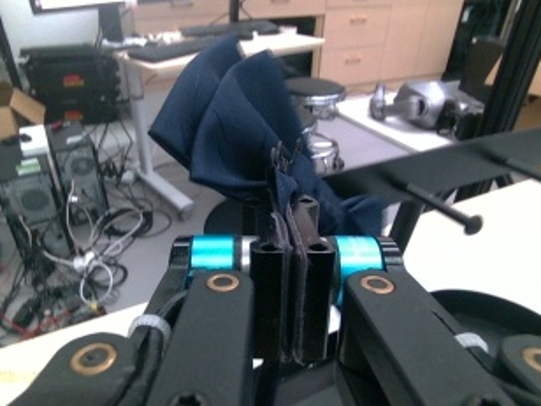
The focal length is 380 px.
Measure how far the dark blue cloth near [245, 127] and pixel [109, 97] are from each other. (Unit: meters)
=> 2.65 m
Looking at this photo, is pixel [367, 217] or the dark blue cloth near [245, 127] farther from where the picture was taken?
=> Pixel [367, 217]
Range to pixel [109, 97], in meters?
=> 2.45 m
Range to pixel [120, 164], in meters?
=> 1.92 m
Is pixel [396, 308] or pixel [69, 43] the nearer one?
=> Pixel [396, 308]
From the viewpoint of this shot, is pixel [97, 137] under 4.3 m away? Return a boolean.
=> True
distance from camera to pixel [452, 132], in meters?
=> 2.36 m
